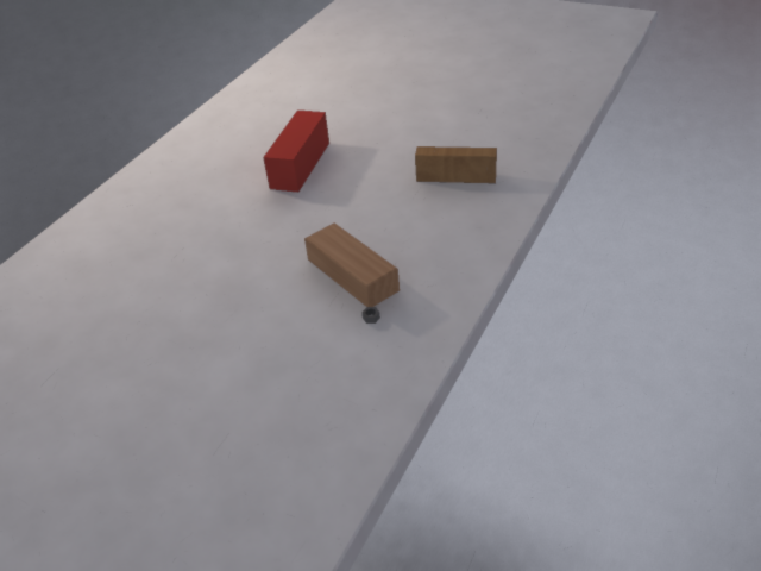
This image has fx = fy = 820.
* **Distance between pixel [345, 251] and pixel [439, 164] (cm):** 20.1
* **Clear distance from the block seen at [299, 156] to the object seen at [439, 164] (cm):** 13.7
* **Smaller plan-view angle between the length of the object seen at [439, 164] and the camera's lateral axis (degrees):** 9
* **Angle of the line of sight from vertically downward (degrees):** 49
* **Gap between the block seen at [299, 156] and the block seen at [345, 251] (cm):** 12.3
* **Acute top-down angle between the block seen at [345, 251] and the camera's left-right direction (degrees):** 51
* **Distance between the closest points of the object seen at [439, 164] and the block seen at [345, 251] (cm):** 15.1
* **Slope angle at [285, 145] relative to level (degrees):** 0
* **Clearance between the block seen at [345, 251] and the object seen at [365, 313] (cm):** 0.5
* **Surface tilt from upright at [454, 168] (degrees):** 0
